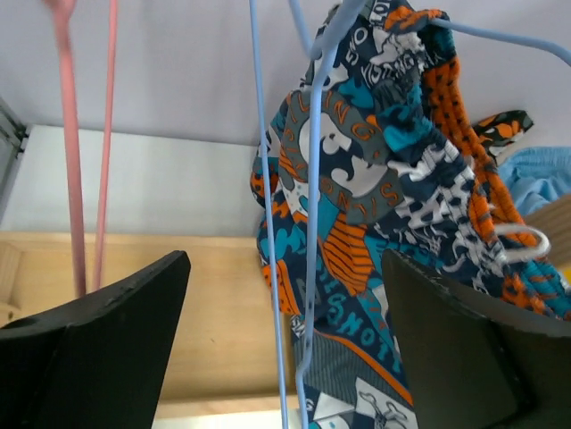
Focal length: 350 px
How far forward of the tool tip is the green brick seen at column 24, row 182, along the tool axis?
There isn't a green brick in this view.

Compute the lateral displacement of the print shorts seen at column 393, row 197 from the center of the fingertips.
Right 8.0 cm

